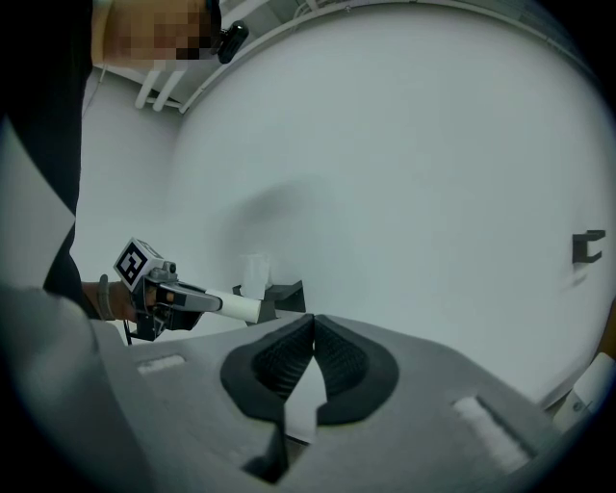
Prompt: How far back from the lens is the point at x=403, y=131, in inches? Leave out the unit.
Response: 11.0

Prompt: dist the point at x=233, y=279 to the point at x=310, y=259, in inches? Leave out the unit.
Response: 13.6

Prompt: How far off is the point at x=403, y=307 from whoever took this picture, in inches? Leave out the unit.
Response: 11.7

Prompt: Estimate, in the real 3D scene, the distance from the point at x=403, y=307 to the point at x=399, y=302. (Unit: inches) Leave out the unit.
Response: 0.6

